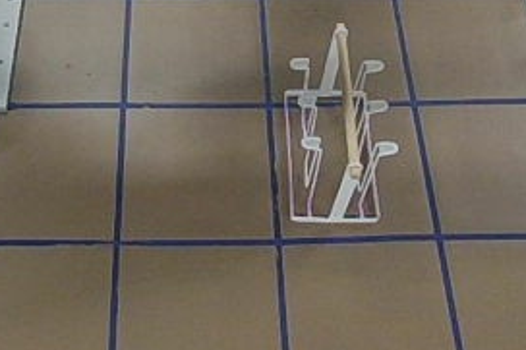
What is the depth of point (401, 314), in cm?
100.6
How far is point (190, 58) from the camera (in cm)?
122.8
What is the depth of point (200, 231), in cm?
107.1
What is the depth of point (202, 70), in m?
1.22
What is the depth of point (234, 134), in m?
1.16
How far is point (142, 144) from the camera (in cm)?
114.7
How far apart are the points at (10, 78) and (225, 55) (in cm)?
36.8
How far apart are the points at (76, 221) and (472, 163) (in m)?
0.63
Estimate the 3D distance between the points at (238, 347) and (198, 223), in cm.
19.3
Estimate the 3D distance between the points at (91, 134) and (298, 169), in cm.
33.7
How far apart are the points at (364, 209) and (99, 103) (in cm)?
46.1
